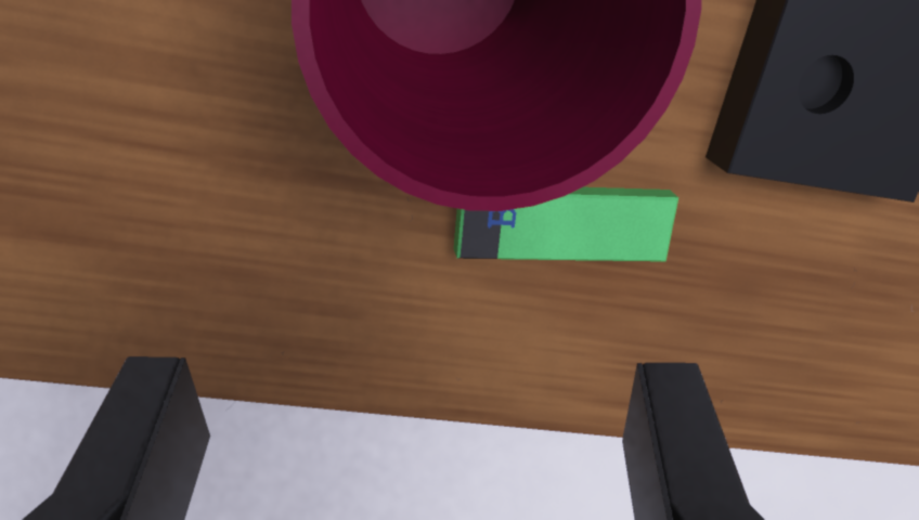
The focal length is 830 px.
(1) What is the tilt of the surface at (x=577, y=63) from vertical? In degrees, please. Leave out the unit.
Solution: 7
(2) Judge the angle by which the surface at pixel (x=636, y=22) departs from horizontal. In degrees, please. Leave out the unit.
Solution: 83
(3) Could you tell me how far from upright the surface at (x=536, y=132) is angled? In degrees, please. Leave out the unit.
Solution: 7
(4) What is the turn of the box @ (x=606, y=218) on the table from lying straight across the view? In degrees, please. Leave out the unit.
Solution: 5
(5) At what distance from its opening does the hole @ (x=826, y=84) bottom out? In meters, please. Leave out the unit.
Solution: 0.006
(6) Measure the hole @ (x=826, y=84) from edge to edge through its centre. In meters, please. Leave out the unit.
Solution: 0.018
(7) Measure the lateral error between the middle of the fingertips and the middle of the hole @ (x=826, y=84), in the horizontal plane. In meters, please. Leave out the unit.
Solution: 0.136
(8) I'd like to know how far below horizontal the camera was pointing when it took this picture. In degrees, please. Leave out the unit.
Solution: 64
